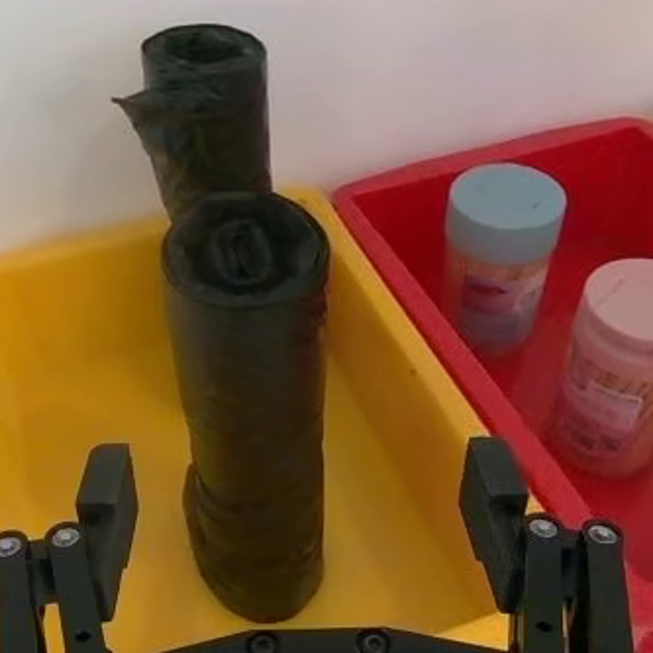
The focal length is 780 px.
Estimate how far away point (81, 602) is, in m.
0.139
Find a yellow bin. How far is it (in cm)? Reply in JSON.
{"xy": [22, 387], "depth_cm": 38.6}
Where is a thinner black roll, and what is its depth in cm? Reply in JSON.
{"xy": [204, 102], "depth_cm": 26.3}
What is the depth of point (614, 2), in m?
0.372
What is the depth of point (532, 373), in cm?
37.8
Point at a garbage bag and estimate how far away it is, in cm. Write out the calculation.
Position in the image: (248, 406)
Opposite edges: (183, 407), (322, 407)
Apparent span = 322 - 183 = 139 px
Actual span ≈ 3.9 cm
Distance from the camera = focal length * actual span / apparent span = 780 * 3.9 / 139 = 21.9 cm
